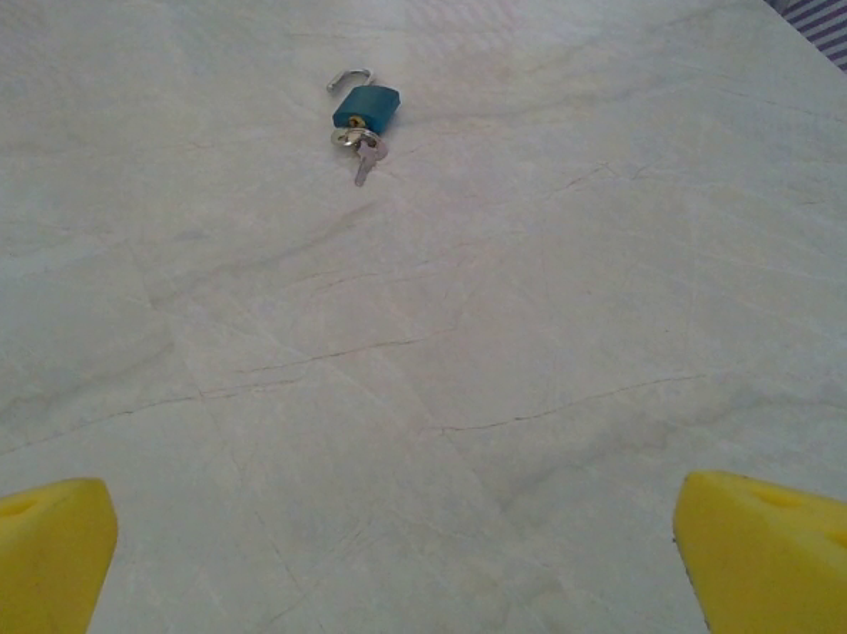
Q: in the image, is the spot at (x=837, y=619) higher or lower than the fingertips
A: The spot at (x=837, y=619) is lower in the image.
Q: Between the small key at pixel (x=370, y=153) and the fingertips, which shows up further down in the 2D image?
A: The fingertips are further down in the 2D image.
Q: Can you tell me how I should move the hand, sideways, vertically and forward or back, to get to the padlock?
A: It's 0.9 cm left, 3.6 cm up and 20.4 cm forward.
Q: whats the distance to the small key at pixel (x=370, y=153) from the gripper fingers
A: Distance is 18.9 cm.
